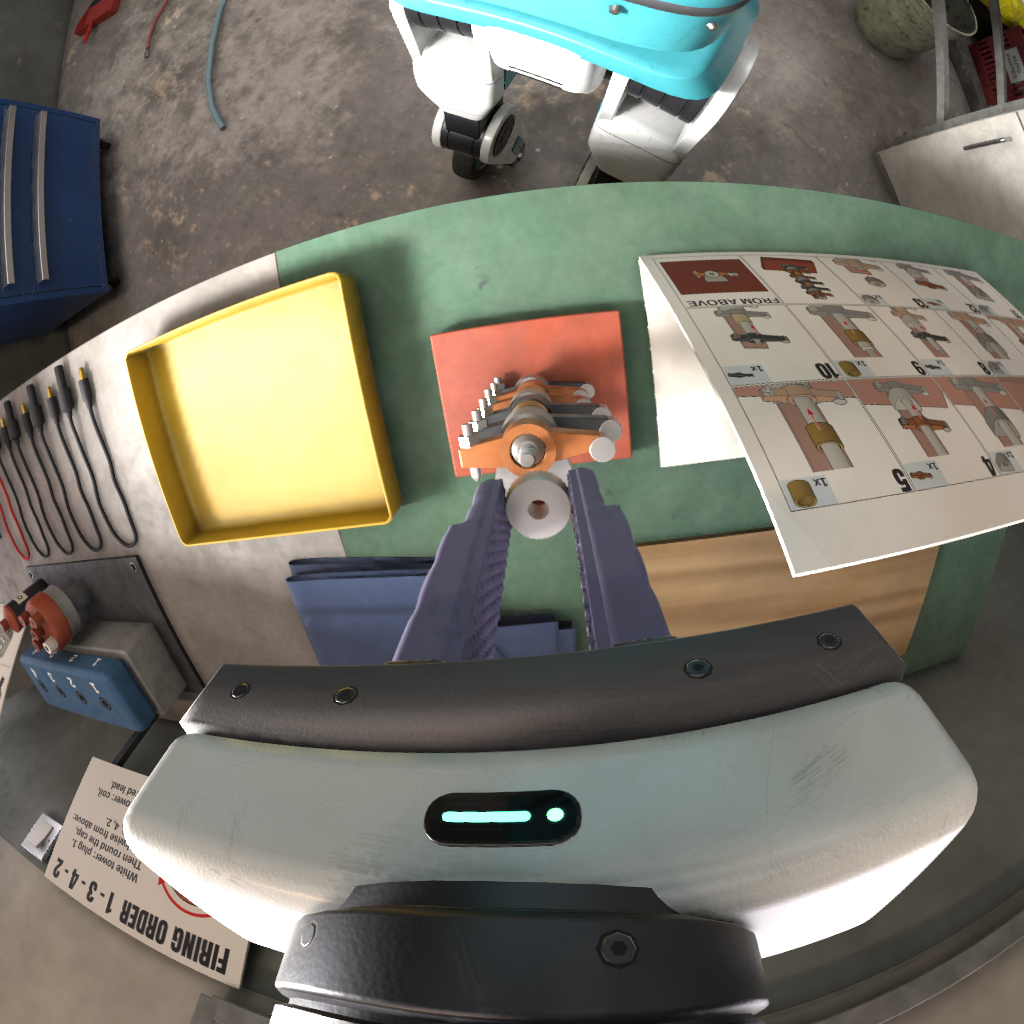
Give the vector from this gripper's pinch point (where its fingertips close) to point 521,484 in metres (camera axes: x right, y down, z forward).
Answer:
(-0.008, -0.006, -0.016)

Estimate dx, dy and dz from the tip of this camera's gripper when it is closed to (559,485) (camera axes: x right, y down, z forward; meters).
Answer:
(0.007, -0.005, -0.017)

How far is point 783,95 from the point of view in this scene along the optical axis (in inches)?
32.23

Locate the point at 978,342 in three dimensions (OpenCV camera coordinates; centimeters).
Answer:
(37.9, -13.8, 23.5)

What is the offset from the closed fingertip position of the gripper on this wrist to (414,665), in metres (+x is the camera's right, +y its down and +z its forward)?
(-0.029, 0.033, -0.128)

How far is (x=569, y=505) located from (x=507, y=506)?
1.00 inches

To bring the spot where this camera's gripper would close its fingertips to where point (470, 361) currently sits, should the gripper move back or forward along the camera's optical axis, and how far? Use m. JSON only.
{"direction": "forward", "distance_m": 0.177}

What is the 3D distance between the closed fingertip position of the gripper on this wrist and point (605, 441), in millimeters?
46

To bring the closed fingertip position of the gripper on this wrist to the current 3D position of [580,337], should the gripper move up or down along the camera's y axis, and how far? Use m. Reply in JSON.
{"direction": "up", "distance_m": 0.138}

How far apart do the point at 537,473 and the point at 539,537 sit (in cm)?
2.7

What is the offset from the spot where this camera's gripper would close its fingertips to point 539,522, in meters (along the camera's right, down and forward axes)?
(0.000, 0.010, -0.010)

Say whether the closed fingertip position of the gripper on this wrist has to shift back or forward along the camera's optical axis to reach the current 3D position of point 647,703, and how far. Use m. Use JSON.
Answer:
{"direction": "back", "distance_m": 0.144}

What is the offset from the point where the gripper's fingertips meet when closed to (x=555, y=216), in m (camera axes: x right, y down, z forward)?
(0.025, -0.243, 0.138)

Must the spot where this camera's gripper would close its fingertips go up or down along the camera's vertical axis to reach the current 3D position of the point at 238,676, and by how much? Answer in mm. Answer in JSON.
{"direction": "down", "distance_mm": 39}

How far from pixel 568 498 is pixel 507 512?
2.6cm

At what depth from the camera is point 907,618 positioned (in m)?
0.48

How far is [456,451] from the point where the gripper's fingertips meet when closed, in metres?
0.22

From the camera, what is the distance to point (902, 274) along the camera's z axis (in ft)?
0.98

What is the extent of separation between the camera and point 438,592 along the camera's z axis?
4.85 inches

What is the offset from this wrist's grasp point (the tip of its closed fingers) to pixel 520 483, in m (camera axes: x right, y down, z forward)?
(-0.008, -0.006, -0.016)
